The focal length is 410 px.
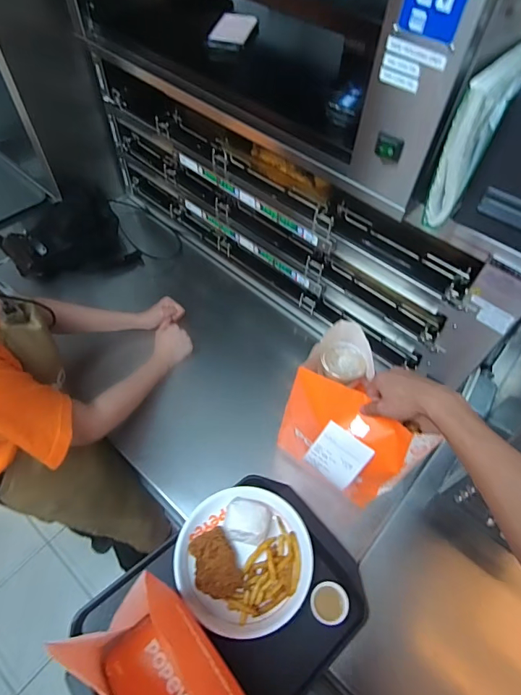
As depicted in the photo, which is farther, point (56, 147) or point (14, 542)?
point (14, 542)

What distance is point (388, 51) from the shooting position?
0.474 meters

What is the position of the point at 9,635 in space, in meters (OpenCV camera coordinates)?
(-0.763, 0.872, 1.255)

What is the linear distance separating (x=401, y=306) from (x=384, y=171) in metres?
0.295

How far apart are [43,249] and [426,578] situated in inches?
52.10

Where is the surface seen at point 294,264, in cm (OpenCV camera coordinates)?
(7.3, -17.9, 89.5)

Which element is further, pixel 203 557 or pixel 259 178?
pixel 259 178

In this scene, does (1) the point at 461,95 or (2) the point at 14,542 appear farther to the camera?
(2) the point at 14,542

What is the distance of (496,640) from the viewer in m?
0.986

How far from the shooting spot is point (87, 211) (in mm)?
1049

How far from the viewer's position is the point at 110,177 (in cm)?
116.9

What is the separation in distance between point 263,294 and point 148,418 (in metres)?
0.425

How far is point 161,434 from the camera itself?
83.2 centimetres

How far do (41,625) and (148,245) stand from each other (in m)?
1.220

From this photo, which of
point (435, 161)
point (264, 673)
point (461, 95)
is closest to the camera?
point (461, 95)

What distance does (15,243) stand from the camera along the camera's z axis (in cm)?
97.2

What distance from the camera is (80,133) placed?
3.466 ft

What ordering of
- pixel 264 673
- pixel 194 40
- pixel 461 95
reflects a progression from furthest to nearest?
pixel 194 40, pixel 264 673, pixel 461 95

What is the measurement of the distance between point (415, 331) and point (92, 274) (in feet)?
2.609

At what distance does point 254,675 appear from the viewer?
0.609 metres

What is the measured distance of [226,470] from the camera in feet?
2.718

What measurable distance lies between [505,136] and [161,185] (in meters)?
0.826

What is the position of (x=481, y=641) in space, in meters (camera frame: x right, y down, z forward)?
(0.543, 0.722, 1.016)
